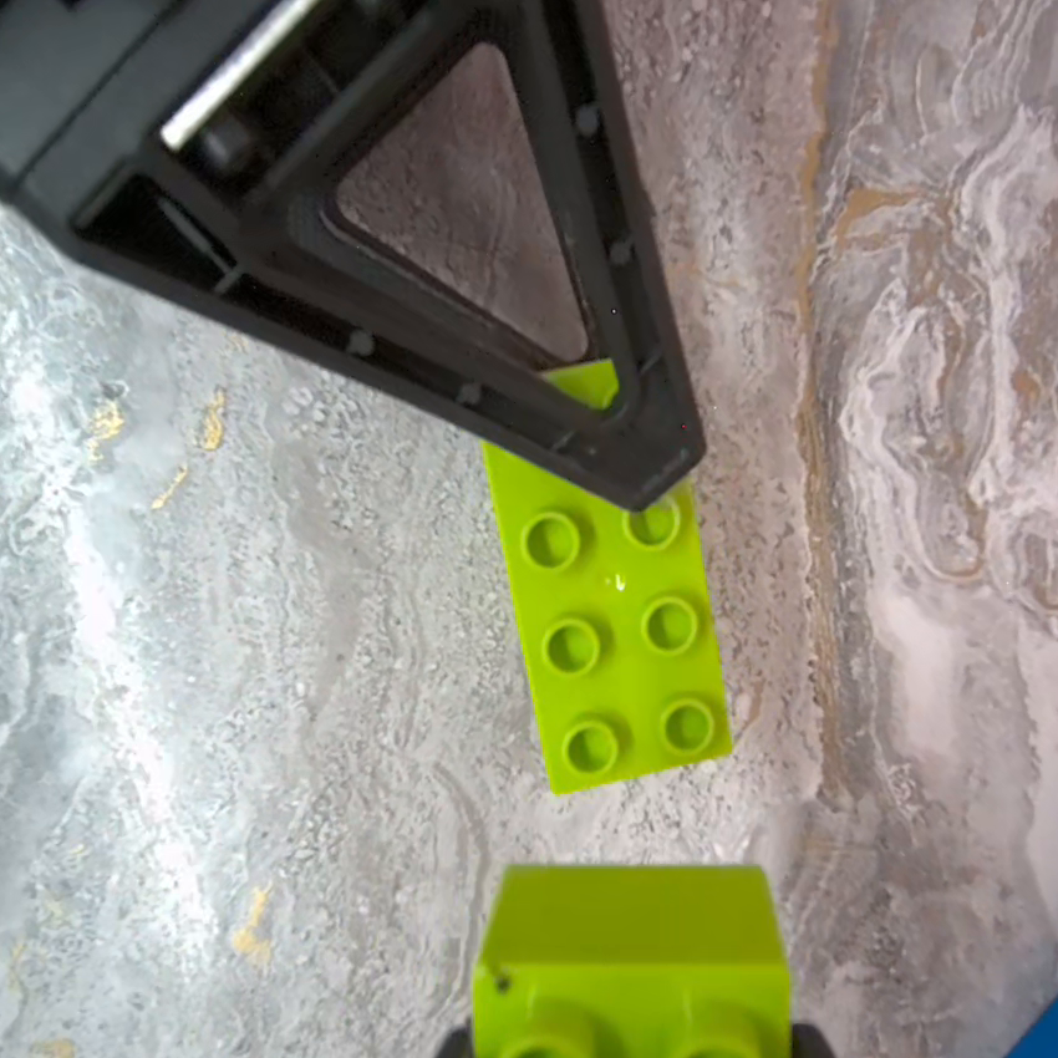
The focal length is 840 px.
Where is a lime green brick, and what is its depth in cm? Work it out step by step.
Pixel: (608, 570)
Edges: (516, 622), (707, 585)
Size in pixels = sqrt((707 - 516)**2 + (622 - 585)**2) = 195 px
Real size ~ 3.1 cm
Depth = focal length * real size / size in pixels = 840 * 3.1 / 195 = 13.4 cm
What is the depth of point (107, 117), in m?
0.081
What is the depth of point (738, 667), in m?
0.179
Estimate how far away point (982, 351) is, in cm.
17.7
